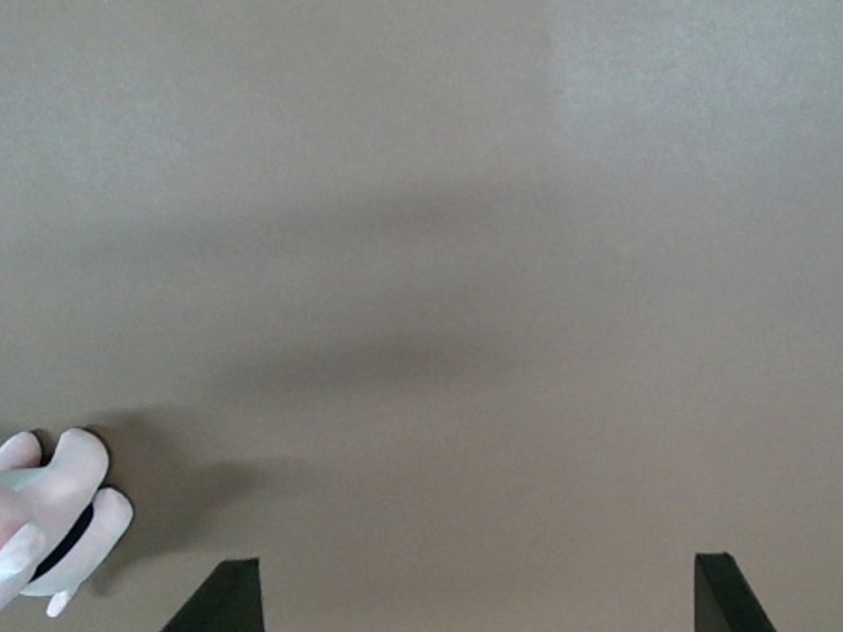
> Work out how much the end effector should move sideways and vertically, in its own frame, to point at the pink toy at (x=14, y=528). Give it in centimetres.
31.2 centimetres left, then 11.7 centimetres down.
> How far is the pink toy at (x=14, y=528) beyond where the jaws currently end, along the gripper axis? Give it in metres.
About 0.289 metres.
